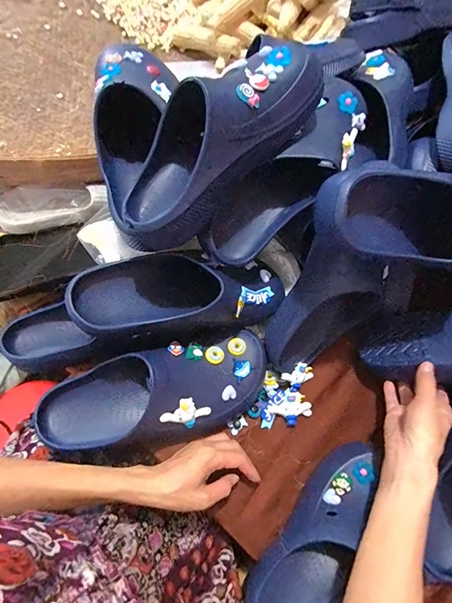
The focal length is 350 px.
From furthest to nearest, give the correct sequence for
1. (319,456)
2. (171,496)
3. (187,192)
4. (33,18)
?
1. (33,18)
2. (319,456)
3. (171,496)
4. (187,192)

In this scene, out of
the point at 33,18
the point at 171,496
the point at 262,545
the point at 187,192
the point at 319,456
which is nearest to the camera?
the point at 187,192

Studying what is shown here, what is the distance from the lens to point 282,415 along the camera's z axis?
0.491m

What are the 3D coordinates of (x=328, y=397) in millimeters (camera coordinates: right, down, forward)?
(152, 142, 516)

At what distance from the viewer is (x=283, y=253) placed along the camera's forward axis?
550 millimetres

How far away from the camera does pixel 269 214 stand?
1.459 ft

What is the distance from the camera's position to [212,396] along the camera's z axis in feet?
1.463

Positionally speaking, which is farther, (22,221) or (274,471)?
(22,221)

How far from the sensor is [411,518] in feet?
1.111

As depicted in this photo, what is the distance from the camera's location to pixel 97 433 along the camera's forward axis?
452 millimetres

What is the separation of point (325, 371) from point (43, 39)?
850 mm

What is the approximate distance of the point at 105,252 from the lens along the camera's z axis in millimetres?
464

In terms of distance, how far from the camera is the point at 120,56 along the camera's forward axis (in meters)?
0.483

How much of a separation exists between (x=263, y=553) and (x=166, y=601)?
0.129 metres

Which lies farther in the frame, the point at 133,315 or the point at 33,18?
the point at 33,18

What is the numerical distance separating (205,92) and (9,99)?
0.539 meters

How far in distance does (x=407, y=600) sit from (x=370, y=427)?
0.227m

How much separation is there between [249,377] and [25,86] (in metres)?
0.684

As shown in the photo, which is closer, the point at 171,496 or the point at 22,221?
the point at 171,496

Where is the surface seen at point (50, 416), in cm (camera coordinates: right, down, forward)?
(-22.8, 14.9, 45.3)

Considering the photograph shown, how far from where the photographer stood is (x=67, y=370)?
49.5cm

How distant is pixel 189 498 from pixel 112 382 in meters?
0.180

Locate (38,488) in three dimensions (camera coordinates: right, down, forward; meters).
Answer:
(-0.203, 0.202, 0.377)
